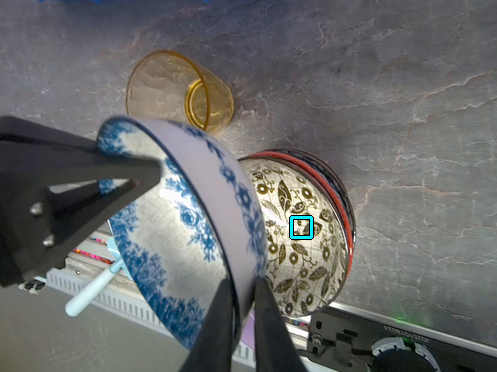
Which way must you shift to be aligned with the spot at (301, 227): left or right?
right
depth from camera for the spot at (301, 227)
7.6 inches
